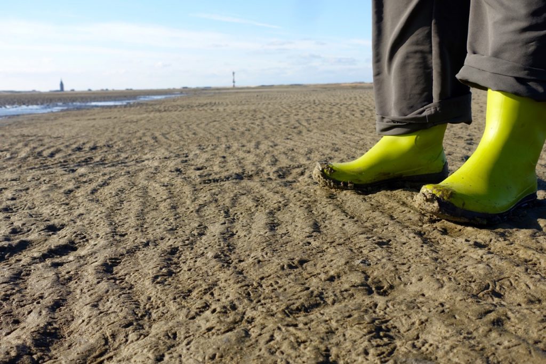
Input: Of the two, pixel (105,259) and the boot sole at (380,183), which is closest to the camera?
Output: Pixel (105,259)
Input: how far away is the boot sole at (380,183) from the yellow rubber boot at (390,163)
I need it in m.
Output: Approx. 0.05 metres
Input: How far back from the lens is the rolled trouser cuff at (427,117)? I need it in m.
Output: Approx. 1.50 metres
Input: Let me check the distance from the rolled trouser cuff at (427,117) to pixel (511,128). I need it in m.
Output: Approx. 0.19 metres
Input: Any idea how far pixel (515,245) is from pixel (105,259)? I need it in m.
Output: Approx. 0.69 metres
